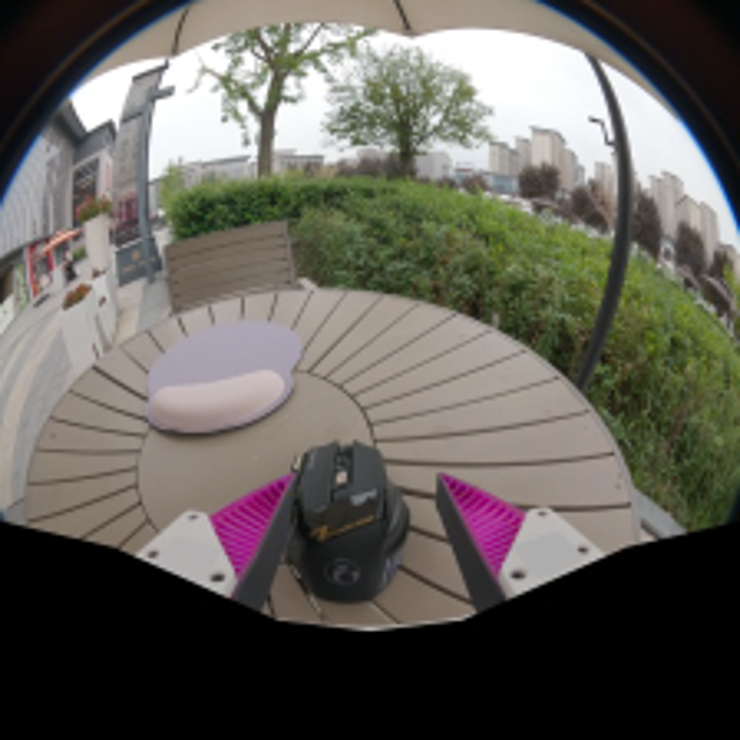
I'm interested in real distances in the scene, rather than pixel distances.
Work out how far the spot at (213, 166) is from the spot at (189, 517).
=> ~540.1 cm.
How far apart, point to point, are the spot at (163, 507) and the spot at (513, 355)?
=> ~46.9 cm.
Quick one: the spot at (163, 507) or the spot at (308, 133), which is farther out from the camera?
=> The spot at (308, 133).
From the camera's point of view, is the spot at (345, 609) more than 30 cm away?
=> No.
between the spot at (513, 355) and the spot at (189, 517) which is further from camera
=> The spot at (513, 355).
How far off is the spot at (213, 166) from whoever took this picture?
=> ~335.7 cm.
